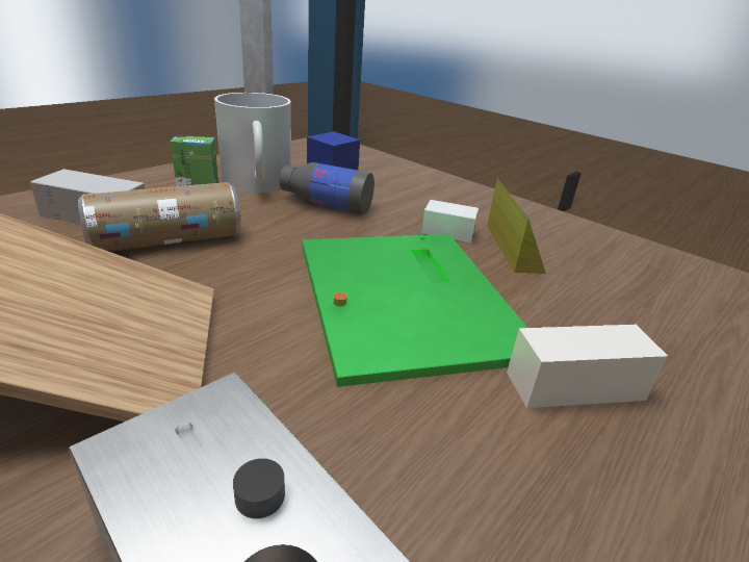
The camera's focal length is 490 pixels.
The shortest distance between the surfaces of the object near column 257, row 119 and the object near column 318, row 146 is 2.9 centimetres.
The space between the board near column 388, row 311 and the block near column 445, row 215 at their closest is 0.4 centimetres.
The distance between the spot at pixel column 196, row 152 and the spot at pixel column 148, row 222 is 16.9 centimetres.
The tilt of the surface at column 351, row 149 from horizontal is 90 deg.
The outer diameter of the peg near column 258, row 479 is 1.9 centimetres.
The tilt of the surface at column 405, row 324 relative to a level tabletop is 0 deg.
